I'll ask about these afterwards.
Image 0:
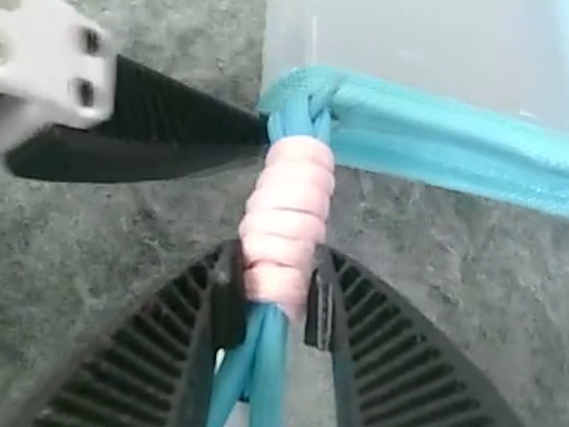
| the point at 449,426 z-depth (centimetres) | 8.9 |
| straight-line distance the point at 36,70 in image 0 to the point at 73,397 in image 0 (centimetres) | 5.9 |
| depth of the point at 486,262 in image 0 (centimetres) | 26.9 |
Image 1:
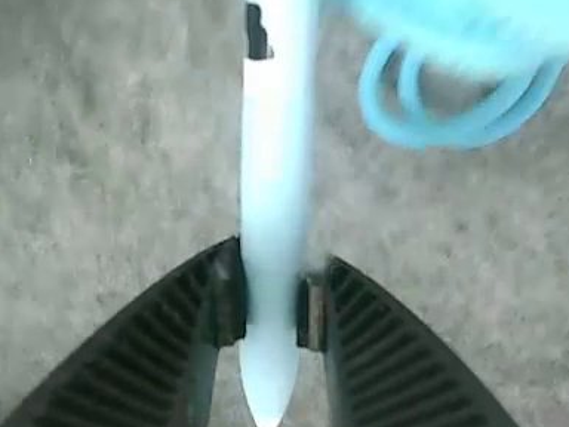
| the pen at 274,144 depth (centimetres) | 10.9 |
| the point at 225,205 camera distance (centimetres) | 21.8 |
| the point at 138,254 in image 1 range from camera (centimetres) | 22.9 |
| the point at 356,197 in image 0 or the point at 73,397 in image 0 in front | point at 73,397 in image 0 |
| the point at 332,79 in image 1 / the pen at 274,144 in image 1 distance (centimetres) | 9.3 |
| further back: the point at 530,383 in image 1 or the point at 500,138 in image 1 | point at 530,383 in image 1 |
